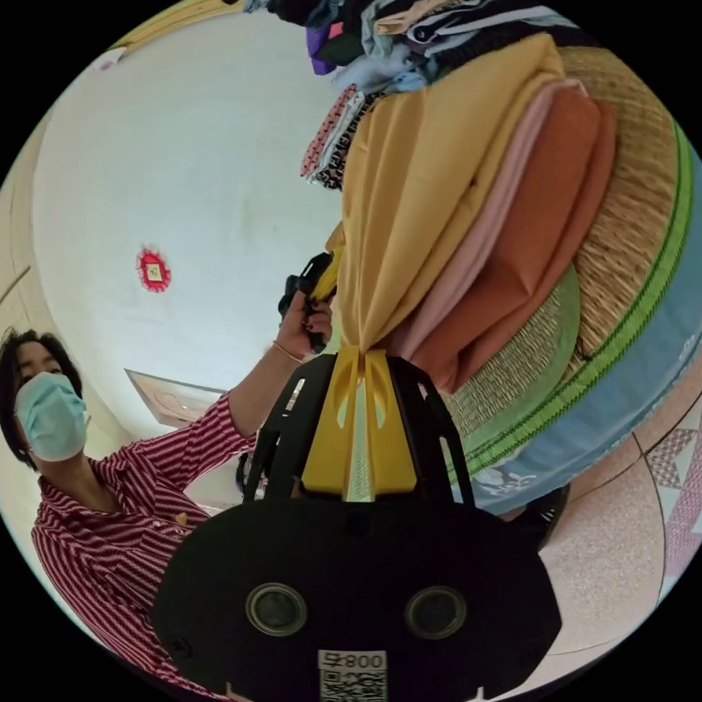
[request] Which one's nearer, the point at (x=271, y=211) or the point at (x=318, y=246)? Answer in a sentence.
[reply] Of the point at (x=271, y=211) and the point at (x=318, y=246), nearest the camera position is the point at (x=271, y=211).
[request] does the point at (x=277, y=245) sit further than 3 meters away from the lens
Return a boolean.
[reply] False
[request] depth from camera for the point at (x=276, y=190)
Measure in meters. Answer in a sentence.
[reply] The z-distance from the camera to the point at (x=276, y=190) is 1.04 meters.
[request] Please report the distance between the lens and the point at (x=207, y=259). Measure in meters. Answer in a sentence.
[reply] The point at (x=207, y=259) appears at a camera distance of 1.26 meters.
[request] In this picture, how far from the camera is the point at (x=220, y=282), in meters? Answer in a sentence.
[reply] From where the picture was taken, the point at (x=220, y=282) is about 1.40 meters away.
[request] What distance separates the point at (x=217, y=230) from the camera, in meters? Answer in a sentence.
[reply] The z-distance from the camera to the point at (x=217, y=230) is 1.14 meters.
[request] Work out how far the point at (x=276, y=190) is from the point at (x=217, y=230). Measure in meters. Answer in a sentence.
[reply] From the point at (x=276, y=190) to the point at (x=217, y=230) it is 0.45 meters.
